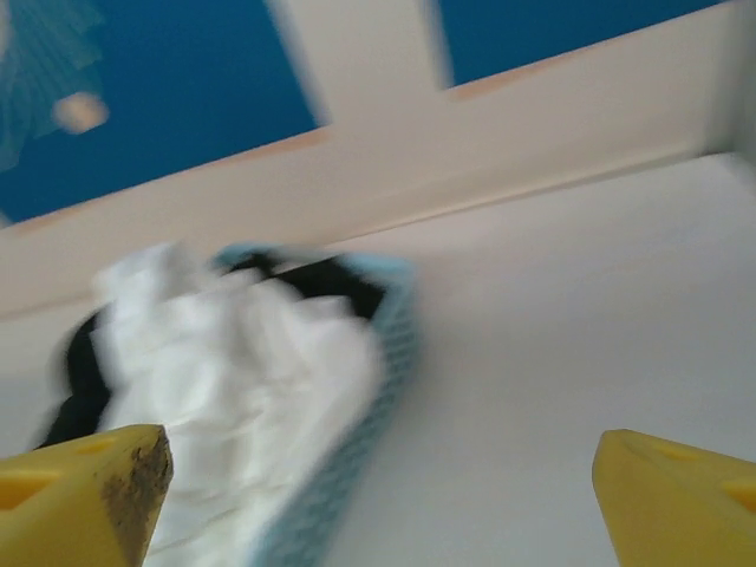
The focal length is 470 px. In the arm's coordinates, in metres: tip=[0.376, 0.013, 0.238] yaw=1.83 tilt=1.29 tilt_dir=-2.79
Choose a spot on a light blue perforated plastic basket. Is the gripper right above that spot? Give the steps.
Light blue perforated plastic basket: pixel (295, 542)
Going straight down, the gripper lands: below the image
Offset right in the image ≈ -0.108 m
Offset up in the image ≈ 0.046 m
Image right, in the arm's axes = (cos(yaw), sin(yaw)) = (cos(1.83), sin(1.83)) = (-0.256, 0.967)
Image up, in the arm's axes = (-sin(yaw), cos(yaw)) = (-0.967, -0.256)
Move = offset right * image right + offset up * image up = -0.108 * (-0.256, 0.967) + 0.046 * (-0.967, -0.256) = (-0.017, -0.116) m
Target = tip + move = (0.376, 0.013) + (-0.017, -0.116) = (0.359, -0.103) m
Distance to move = sqrt((-0.017)^2 + (-0.116)^2) = 0.117 m
Lined up (within 0.02 m)? 0.117 >= 0.02, so no
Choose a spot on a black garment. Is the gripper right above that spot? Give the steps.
Black garment: pixel (321, 278)
Going straight down, the gripper lands: below the image
Offset right in the image ≈ -0.092 m
Offset up in the image ≈ 0.223 m
Image right, in the arm's axes = (cos(yaw), sin(yaw)) = (cos(1.83), sin(1.83)) = (-0.256, 0.967)
Image up, in the arm's axes = (-sin(yaw), cos(yaw)) = (-0.967, -0.256)
Move = offset right * image right + offset up * image up = -0.092 * (-0.256, 0.967) + 0.223 * (-0.967, -0.256) = (-0.192, -0.146) m
Target = tip + move = (0.376, 0.013) + (-0.192, -0.146) = (0.184, -0.133) m
Distance to move = sqrt((-0.192)^2 + (-0.146)^2) = 0.241 m
Lined up (within 0.02 m)? 0.241 >= 0.02, so no
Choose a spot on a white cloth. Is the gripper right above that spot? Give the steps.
White cloth: pixel (255, 375)
Going straight down, the gripper lands: below the image
Offset right in the image ≈ -0.118 m
Offset up in the image ≈ 0.122 m
Image right, in the arm's axes = (cos(yaw), sin(yaw)) = (cos(1.83), sin(1.83)) = (-0.256, 0.967)
Image up, in the arm's axes = (-sin(yaw), cos(yaw)) = (-0.967, -0.256)
Move = offset right * image right + offset up * image up = -0.118 * (-0.256, 0.967) + 0.122 * (-0.967, -0.256) = (-0.088, -0.145) m
Target = tip + move = (0.376, 0.013) + (-0.088, -0.145) = (0.288, -0.132) m
Distance to move = sqrt((-0.088)^2 + (-0.145)^2) = 0.170 m
Lined up (within 0.02 m)? 0.170 >= 0.02, so no
